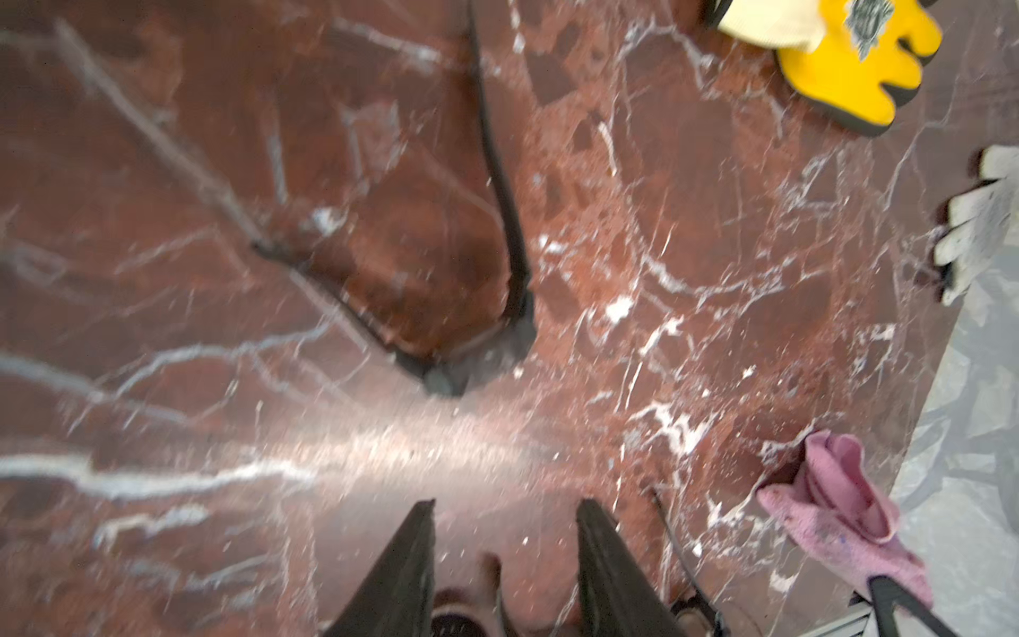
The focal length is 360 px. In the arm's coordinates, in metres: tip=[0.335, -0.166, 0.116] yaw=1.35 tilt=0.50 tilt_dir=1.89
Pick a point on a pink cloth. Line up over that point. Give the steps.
Pink cloth: pixel (840, 518)
Spot straight below the gripper: (422, 379)
Offset right in the picture ≈ 0.352 m
Offset up in the picture ≈ -0.168 m
Picture right, in the arm's axes = (cos(yaw), sin(yaw)) = (cos(1.35), sin(1.35)) = (0.219, 0.976)
Picture up, in the arm's axes = (-sin(yaw), cos(yaw)) = (-0.976, 0.219)
Move = offset right × picture right + offset up × picture up = 0.352 × (0.219, 0.976) + (-0.168) × (-0.976, 0.219) = (0.241, 0.307) m
Goal = tip + move = (0.335, -0.166) + (0.241, 0.307) = (0.576, 0.141) m
Distance to move = √(0.241² + 0.307²) = 0.390 m
Lined up to begin with (within 0.02 m)? 0.390 ≥ 0.02, so no
